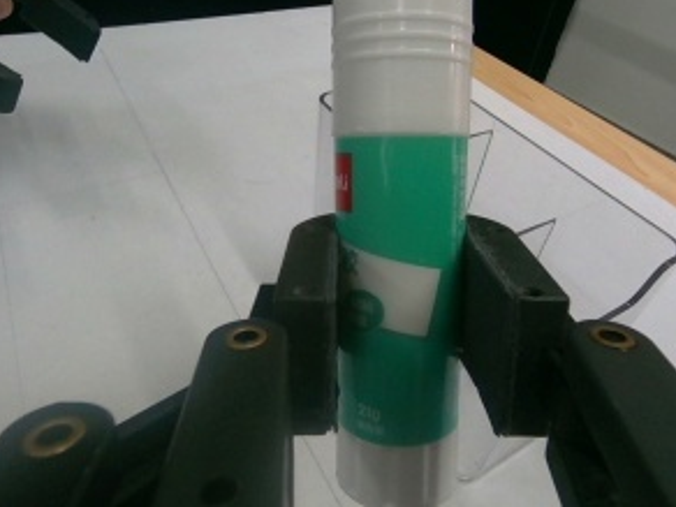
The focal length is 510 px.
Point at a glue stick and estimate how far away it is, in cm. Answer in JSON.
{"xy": [403, 26], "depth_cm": 8.3}
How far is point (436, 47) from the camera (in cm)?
8.5
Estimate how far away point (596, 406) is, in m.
0.060
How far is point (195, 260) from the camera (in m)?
0.267
